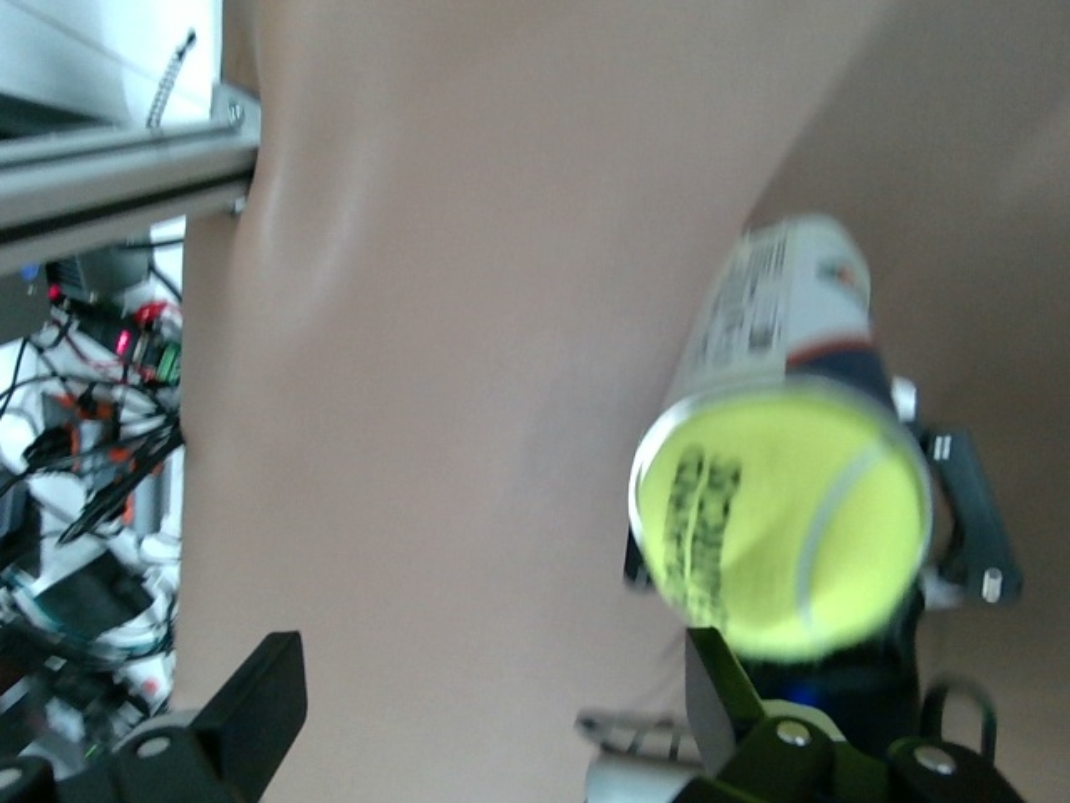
Seen from the camera, the yellow tennis ball at (781, 511) lies at a depth of 152mm.
Width-wise, the yellow tennis ball at (781, 511) comes in at 68mm.
